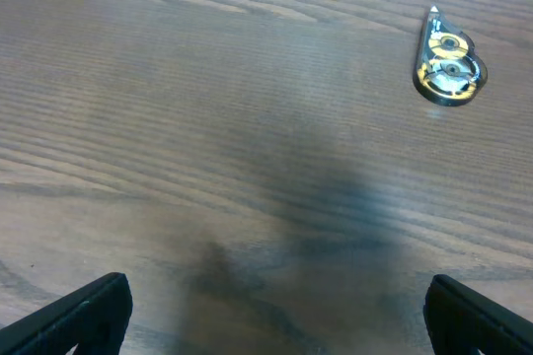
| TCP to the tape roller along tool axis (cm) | 17 |
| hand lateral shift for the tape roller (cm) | 12 right |
